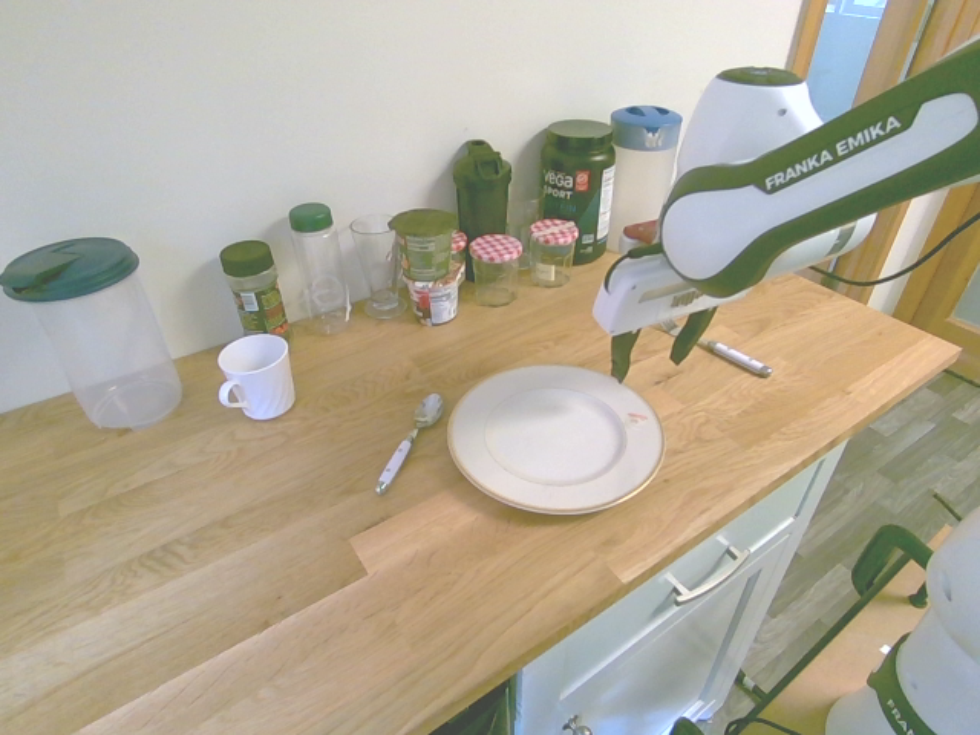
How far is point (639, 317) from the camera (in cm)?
62.9
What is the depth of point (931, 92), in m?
0.321
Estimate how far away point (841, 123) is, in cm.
36.1
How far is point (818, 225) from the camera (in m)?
0.386
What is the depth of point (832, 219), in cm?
37.9
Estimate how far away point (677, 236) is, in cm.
46.3
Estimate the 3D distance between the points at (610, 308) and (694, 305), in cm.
11.2
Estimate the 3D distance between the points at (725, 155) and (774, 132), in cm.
4.0
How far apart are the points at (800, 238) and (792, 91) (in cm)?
15.6
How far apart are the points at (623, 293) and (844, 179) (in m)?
0.245
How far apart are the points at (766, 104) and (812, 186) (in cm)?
13.8
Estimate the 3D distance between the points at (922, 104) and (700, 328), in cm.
39.4
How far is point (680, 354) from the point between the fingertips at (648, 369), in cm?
4.4
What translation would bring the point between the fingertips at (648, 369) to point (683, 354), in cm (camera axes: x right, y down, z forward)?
4.1, -1.9, -0.6
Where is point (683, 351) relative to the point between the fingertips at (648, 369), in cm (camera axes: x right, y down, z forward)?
4.1, -2.2, -0.7
